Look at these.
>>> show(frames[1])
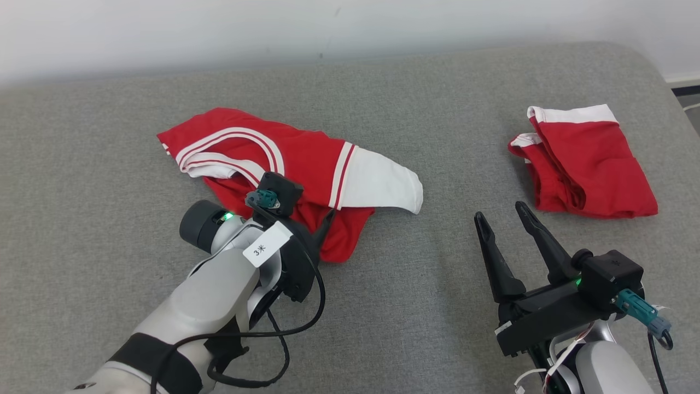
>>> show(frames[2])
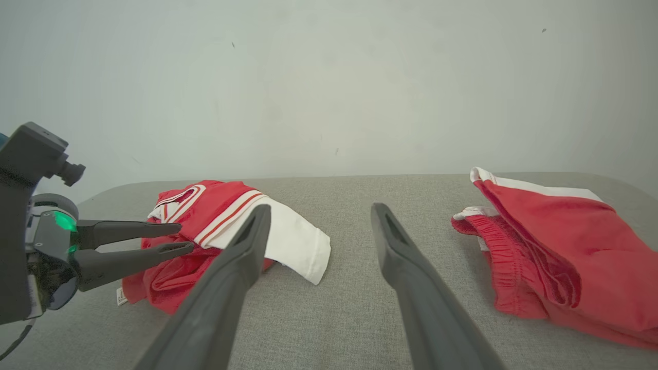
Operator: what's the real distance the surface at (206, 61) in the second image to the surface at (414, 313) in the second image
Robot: 61.4 cm
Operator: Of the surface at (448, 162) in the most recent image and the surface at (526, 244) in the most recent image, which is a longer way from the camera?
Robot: The surface at (448, 162) in the most recent image
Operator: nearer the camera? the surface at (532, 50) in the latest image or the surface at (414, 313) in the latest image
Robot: The surface at (414, 313) in the latest image
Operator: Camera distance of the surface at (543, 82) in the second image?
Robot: 44.0 cm
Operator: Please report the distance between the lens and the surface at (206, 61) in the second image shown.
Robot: 52.8 cm
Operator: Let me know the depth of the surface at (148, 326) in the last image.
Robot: 22.9 cm
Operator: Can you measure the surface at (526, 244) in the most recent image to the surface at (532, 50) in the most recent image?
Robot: 41.8 cm
